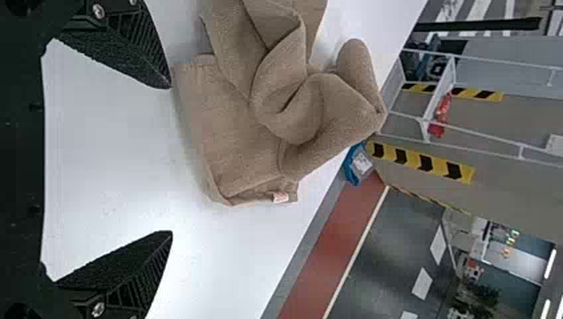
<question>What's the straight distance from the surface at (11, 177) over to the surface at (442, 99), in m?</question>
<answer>2.29</answer>
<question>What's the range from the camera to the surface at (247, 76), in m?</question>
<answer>0.31</answer>
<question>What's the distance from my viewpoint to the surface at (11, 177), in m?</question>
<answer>0.09</answer>
